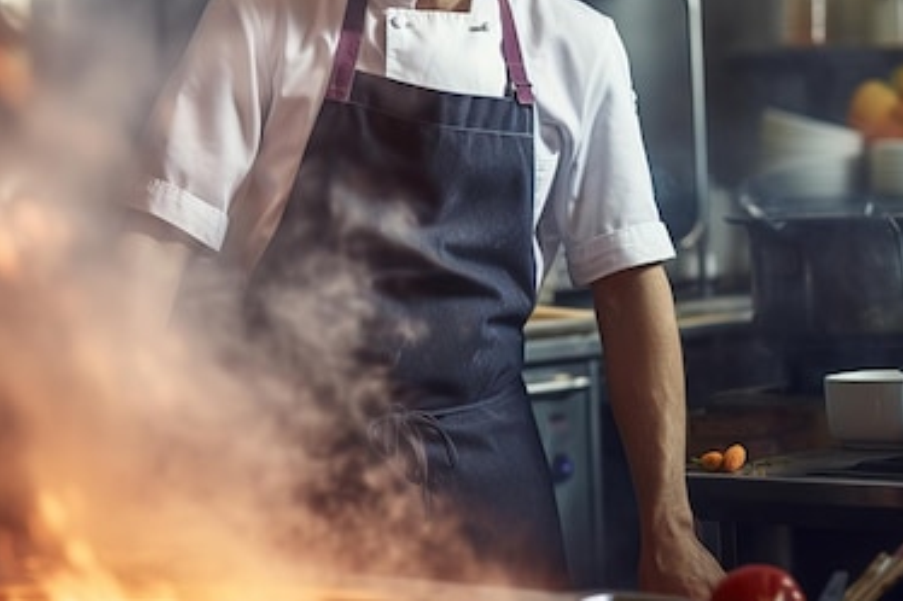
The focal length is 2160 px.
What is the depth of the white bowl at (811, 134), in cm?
509.8
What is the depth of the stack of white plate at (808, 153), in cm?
502.3
